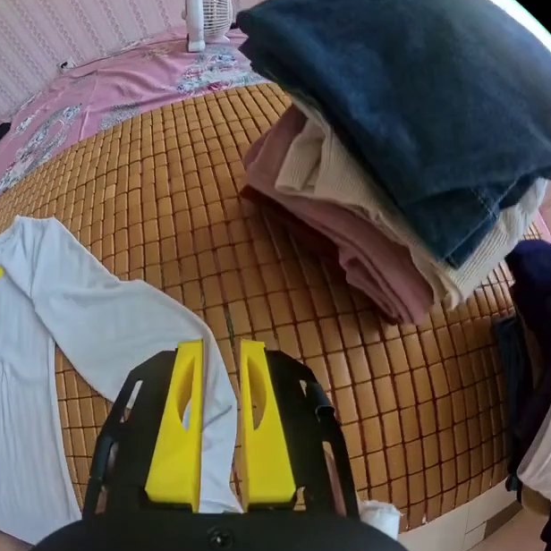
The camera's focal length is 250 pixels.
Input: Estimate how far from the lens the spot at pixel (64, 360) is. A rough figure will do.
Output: Approximately 23 cm.
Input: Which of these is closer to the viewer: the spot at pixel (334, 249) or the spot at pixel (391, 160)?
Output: Pretty sure it's the spot at pixel (391, 160).
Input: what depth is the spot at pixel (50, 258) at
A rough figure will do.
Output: Roughly 30 cm from the viewpoint.
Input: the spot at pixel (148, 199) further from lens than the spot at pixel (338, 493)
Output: yes
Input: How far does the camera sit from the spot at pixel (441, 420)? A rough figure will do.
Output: 23 cm or so.
